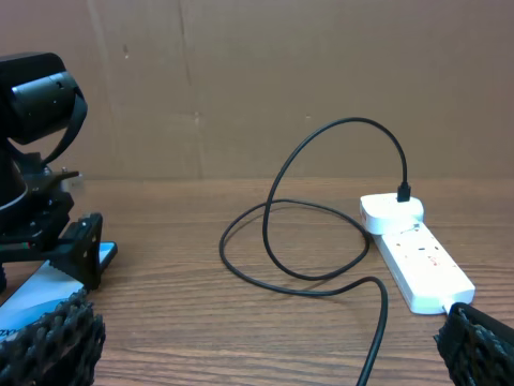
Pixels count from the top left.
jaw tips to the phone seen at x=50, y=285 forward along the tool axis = 0.224 metres
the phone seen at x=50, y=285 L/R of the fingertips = left
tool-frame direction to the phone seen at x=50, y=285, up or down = down
